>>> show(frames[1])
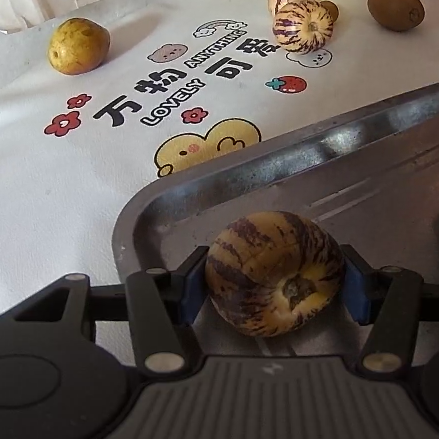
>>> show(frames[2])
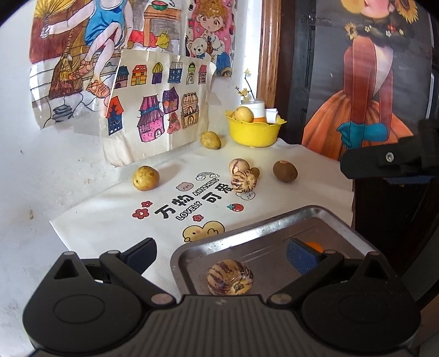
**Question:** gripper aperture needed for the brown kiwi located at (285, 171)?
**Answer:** It's about 6.4 cm across.

